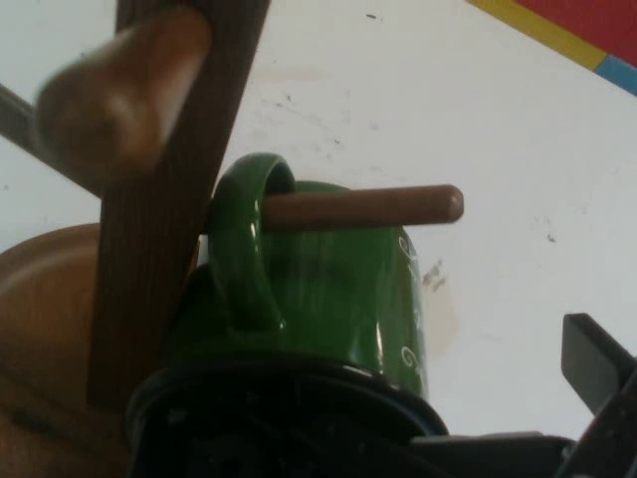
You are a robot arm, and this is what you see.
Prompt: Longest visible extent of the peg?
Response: Taking its longest dimension, the peg measures about 1.8 inches.

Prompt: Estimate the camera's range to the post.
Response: Relative to the camera, the post sits at a depth of 5.2 inches.

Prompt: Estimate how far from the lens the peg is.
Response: The peg appears at a camera distance of 5.4 inches.

